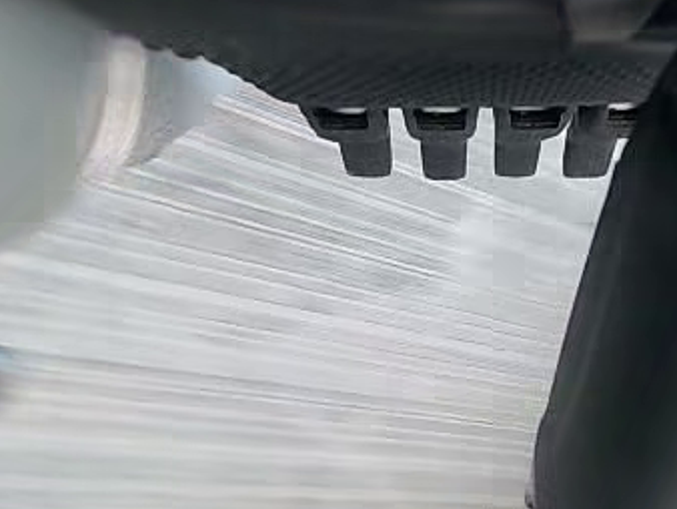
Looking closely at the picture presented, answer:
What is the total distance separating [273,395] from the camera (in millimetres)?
767

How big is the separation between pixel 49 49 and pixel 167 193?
0.58 meters

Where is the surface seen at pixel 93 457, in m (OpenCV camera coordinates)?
(-0.260, 0.222, 0.706)

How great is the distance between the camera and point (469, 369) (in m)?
0.87

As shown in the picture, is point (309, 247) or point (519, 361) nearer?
point (309, 247)

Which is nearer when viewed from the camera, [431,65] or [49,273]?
[431,65]

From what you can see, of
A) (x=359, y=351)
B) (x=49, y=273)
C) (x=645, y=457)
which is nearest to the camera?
(x=645, y=457)

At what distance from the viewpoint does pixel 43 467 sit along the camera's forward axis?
0.69 meters

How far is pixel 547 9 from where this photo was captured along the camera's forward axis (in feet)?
0.16

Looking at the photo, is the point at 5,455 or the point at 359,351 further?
the point at 359,351

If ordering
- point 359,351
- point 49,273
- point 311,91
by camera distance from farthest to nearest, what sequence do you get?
point 359,351 > point 49,273 > point 311,91

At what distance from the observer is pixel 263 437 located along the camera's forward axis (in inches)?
30.41

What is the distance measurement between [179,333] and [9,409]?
17.1 centimetres

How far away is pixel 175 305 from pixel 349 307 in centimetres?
20.5

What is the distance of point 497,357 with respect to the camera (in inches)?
34.81

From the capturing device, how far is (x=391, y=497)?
2.814 feet

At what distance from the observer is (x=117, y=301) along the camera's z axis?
68.7 cm

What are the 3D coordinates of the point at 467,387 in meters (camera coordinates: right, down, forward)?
(0.193, 0.200, 0.872)

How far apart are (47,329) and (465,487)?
0.61 metres

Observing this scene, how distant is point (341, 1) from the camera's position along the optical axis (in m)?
0.05

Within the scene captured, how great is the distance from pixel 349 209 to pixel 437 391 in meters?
0.30

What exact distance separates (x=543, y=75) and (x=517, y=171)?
75mm

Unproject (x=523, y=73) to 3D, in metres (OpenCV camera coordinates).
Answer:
(0.020, -0.020, 0.065)
